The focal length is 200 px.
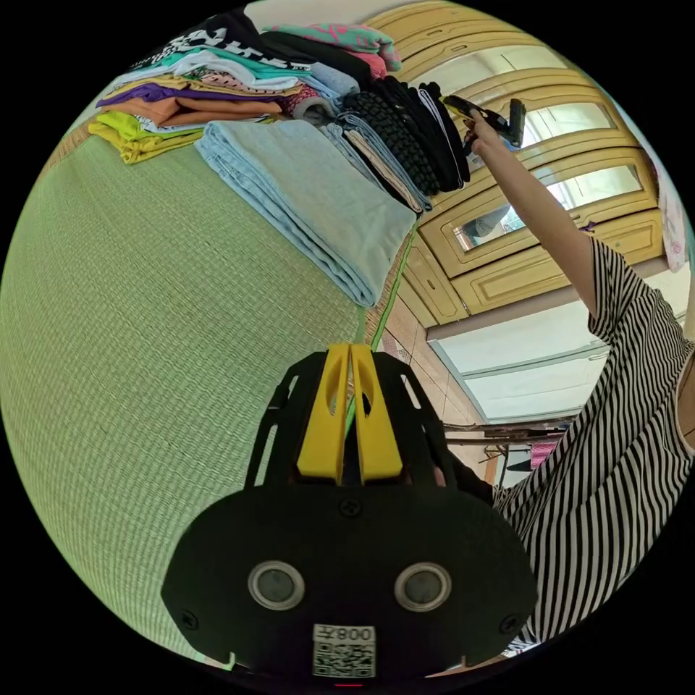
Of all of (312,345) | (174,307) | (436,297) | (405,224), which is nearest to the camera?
(174,307)

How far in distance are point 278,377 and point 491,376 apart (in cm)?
249.9

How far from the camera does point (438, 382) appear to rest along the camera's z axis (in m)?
2.071

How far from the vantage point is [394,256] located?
18.37 inches

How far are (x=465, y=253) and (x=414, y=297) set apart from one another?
64.3 centimetres

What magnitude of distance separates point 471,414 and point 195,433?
124.85 inches

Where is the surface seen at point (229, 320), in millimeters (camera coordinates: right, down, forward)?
(-155, -43, 236)

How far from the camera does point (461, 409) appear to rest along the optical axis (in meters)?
2.357

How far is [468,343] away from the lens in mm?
1827

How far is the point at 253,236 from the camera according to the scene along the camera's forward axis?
0.893ft

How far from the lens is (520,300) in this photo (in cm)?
133.1

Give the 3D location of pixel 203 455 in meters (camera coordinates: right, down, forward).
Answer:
(-0.169, 0.118, 0.182)

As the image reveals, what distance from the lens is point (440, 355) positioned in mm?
2093

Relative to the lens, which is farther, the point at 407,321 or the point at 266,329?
the point at 407,321

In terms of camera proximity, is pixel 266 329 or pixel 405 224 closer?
pixel 266 329

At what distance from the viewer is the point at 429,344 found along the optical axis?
202.1cm

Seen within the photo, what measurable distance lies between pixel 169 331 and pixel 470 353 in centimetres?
230.4

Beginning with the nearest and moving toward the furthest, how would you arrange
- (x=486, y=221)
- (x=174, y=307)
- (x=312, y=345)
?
(x=174, y=307)
(x=312, y=345)
(x=486, y=221)

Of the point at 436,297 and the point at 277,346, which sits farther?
the point at 436,297

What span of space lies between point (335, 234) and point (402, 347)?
153.6 cm

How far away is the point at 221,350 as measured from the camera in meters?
0.223

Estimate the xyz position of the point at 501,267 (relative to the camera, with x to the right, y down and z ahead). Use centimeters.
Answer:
(110.8, -62.6, 116.3)

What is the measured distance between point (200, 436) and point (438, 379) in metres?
2.207
